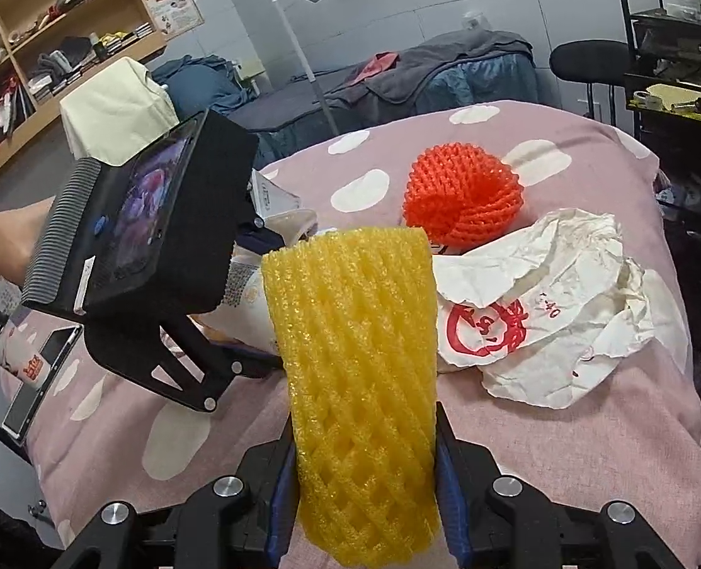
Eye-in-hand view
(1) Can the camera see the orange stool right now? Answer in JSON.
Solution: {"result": false}
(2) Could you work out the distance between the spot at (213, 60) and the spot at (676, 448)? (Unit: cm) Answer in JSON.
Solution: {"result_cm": 303.7}
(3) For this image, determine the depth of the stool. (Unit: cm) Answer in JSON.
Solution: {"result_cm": 78.0}
